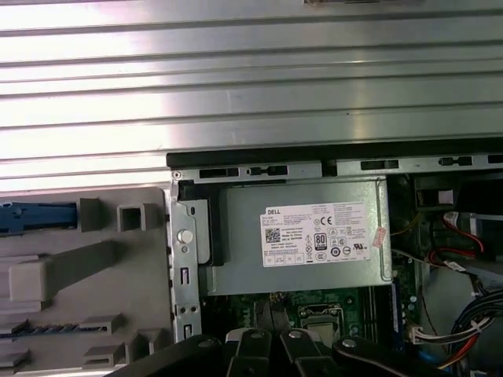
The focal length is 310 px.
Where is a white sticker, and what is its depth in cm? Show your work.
Location: (328, 232)
Edge pixels: (262, 237), (367, 230)
Span in pixels = sqrt((367 - 262)**2 + (237 - 230)**2) = 105 px
Actual span ~ 7.6 cm
Depth = focal length * actual span / span in pixels = 310 * 7.6 / 105 = 22.4 cm
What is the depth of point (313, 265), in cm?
22.1
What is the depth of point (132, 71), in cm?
38.0
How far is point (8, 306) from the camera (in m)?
0.355
